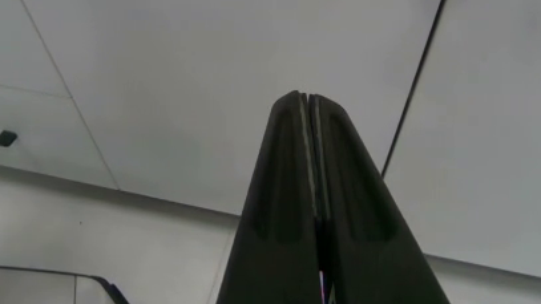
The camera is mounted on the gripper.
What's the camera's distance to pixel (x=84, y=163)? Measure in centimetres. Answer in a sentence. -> Seen from the camera, pixel (x=84, y=163) lies at a depth of 66.5 centimetres.
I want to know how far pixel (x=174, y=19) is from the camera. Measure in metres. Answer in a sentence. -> The estimated depth of pixel (x=174, y=19) from the camera is 0.408 metres.
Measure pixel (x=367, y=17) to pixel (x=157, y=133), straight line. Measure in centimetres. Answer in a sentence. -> Measured in 3D, the distance from pixel (x=367, y=17) to pixel (x=157, y=133) is 31.4 centimetres.
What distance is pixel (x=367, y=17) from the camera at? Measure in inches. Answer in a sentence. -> In camera coordinates, pixel (x=367, y=17) has a depth of 14.5 inches.
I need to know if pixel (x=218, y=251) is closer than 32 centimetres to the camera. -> no
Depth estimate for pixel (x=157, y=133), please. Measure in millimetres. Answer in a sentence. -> Pixel (x=157, y=133) appears at a camera distance of 563 millimetres.
